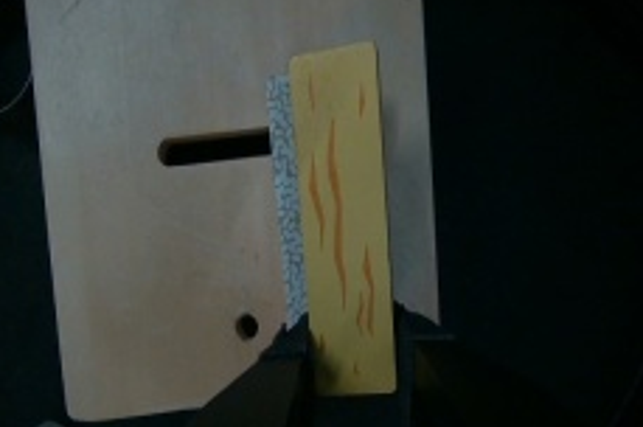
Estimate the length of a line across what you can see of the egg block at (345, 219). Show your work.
Real size ≈ 2.3 cm
Edge pixels: (302, 223), (386, 217)
Size in pixels = √((386 − 302)² + (223 − 217)²) = 84 px
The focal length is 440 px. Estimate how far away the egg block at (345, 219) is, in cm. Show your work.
Distance = focal length × real size / size in pixels = 440 × 2.3 / 84 = 12.0 cm
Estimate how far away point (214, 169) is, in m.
0.165
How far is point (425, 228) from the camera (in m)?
0.165
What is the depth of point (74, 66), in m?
0.162
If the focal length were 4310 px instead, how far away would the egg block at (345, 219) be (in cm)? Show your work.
Distance = focal length × real size / size in pixels = 4310 × 2.3 / 84 = 118.0 cm
